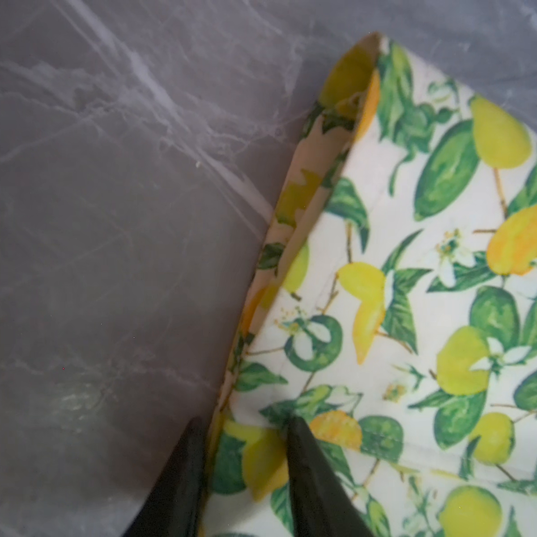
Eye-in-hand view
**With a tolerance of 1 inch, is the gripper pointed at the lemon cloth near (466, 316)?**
no

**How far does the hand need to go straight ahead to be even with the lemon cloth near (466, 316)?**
around 1.5 centimetres

